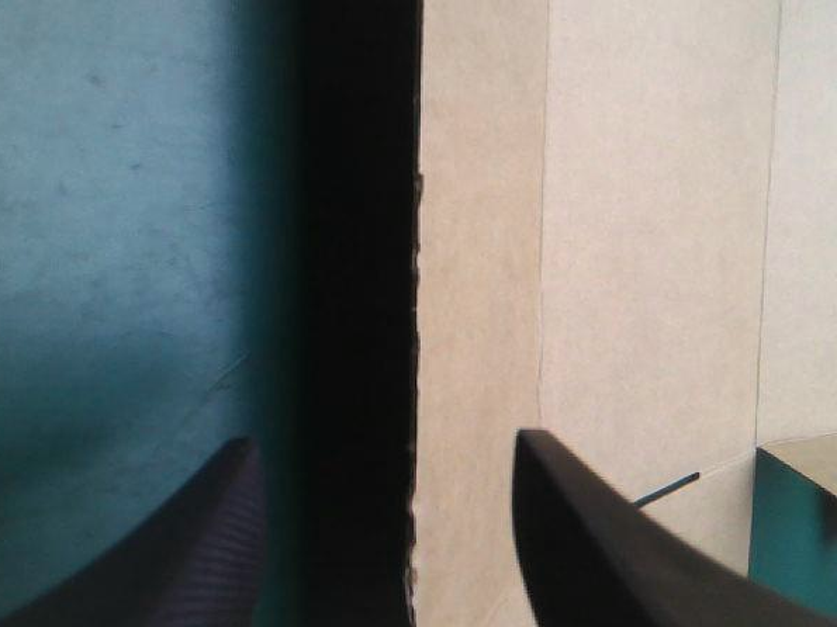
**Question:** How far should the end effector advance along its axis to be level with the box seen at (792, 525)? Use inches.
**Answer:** 7.6 inches.

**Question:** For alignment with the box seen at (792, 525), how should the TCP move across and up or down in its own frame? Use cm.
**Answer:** 21.1 centimeters to the right / 16.2 centimeters down.

